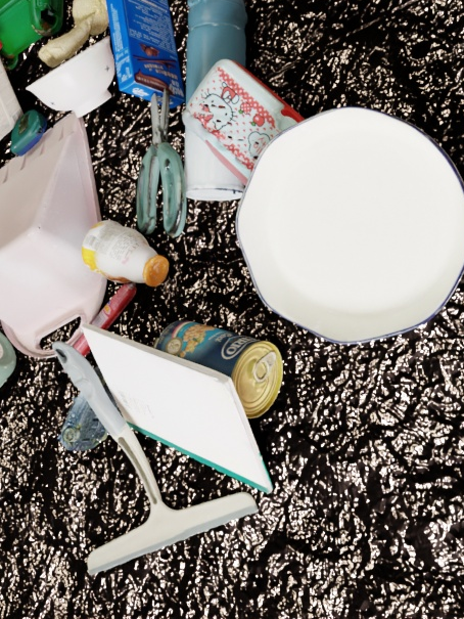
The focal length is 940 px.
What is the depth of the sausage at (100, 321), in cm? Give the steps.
Endpoints: (131, 283), (76, 350)
Physical span ~ 10.2 cm
Apparent span = sqrt((131 - 76)**2 + (350 - 283)**2) = 87 px
Depth = focal length * physical span / apparent span = 940 * 10.2 / 87 = 110.2 cm
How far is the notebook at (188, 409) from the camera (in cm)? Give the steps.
Endpoints: (82, 327), (272, 490)
Physical span ~ 25.1 cm
Apparent span = sqrt((272 - 82)**2 + (490 - 327)**2) = 250 px
Depth = focal length * physical span / apparent span = 940 * 25.1 / 250 = 94.4 cm
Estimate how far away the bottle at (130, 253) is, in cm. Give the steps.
Endpoints: (83, 238), (168, 273)
Physical span ~ 10.2 cm
Apparent span = sqrt((168 - 83)**2 + (273 - 238)**2) = 92 px
Depth = focal length * physical span / apparent span = 940 * 10.2 / 92 = 104.2 cm
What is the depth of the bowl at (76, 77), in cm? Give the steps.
Endpoints: (27, 90), (109, 39)
Physical span ~ 11.8 cm
Apparent span = sqrt((109 - 27)**2 + (90 - 39)**2) = 97 px
Depth = focal length * physical span / apparent span = 940 * 11.8 / 97 = 114.4 cm
